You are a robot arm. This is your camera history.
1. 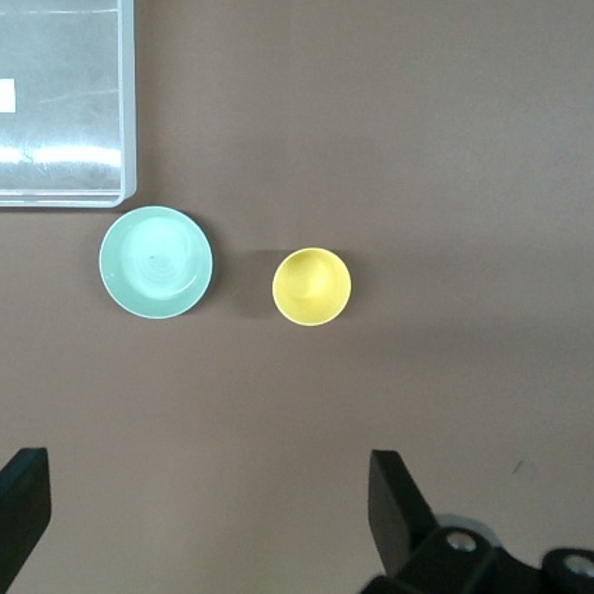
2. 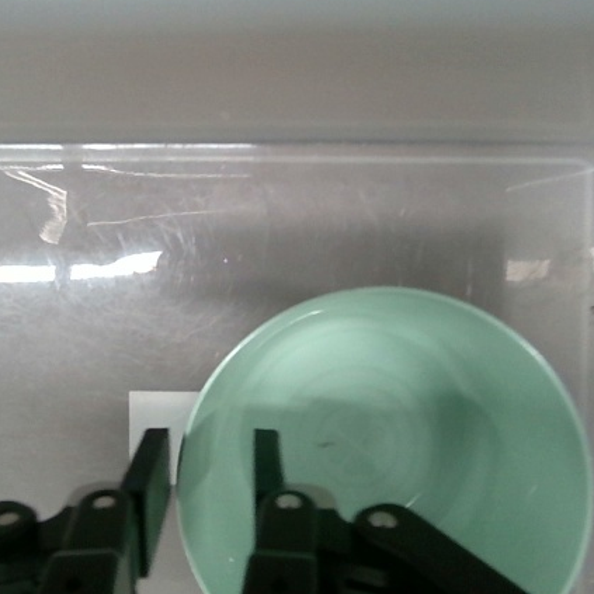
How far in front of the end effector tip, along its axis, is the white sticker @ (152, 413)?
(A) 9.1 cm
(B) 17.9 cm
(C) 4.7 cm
(C)
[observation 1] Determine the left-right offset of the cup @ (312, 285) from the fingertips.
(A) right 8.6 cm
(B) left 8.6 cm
(A)
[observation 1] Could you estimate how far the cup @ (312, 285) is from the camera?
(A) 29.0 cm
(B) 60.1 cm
(B)
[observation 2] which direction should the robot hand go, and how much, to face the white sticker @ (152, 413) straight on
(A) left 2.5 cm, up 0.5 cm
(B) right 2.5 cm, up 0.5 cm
(A)
